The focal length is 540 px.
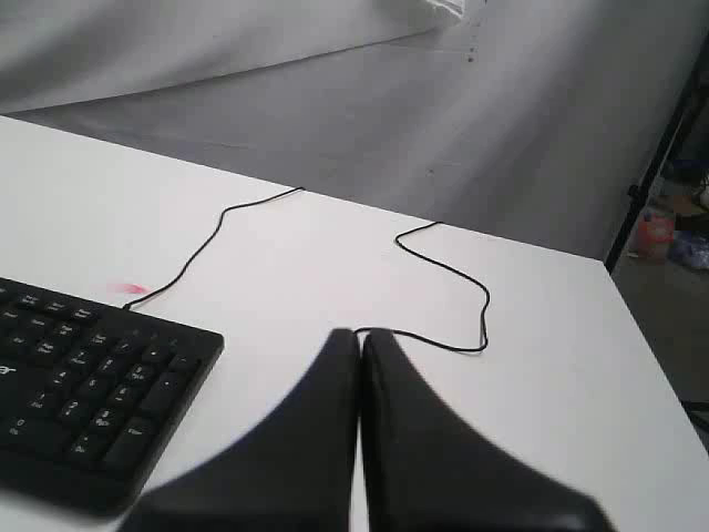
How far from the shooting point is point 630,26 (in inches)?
41.34

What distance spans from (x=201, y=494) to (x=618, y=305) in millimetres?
625

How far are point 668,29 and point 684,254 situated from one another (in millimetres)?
1852

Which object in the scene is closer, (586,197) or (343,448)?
(343,448)

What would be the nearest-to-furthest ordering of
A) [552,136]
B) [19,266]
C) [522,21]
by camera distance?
[19,266], [522,21], [552,136]

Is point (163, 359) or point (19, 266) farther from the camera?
point (19, 266)

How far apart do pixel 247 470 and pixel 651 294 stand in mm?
2604

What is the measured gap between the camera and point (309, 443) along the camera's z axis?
0.230 feet

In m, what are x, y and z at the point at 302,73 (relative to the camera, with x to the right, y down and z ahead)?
(-0.103, -0.346, 1.115)

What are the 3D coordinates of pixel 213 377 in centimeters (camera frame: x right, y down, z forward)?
(-9.9, 9.4, 38.5)

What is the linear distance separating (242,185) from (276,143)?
51.2cm

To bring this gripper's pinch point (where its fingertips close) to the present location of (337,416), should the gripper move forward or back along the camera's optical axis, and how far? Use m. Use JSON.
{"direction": "back", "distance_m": 0.041}

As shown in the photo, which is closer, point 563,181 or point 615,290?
point 615,290

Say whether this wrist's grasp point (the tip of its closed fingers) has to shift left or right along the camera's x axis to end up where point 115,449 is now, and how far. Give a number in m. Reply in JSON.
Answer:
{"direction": "left", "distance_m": 0.128}

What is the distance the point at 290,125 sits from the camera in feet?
3.81

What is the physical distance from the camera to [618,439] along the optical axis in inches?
16.10

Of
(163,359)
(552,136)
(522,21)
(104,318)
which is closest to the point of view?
(163,359)

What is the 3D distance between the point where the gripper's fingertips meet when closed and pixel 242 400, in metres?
0.27

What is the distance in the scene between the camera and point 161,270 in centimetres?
48.7

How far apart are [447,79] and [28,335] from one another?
940mm

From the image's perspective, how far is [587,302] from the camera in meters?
0.59

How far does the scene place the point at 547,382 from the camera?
0.45 metres

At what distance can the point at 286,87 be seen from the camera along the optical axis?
1.13 meters

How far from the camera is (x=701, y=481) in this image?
386mm

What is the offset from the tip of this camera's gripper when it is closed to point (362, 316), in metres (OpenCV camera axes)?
(0.007, 0.031, 0.367)

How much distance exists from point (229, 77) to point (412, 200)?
1.531 ft

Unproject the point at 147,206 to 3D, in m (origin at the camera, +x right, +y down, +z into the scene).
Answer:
(-0.220, -0.040, 0.587)
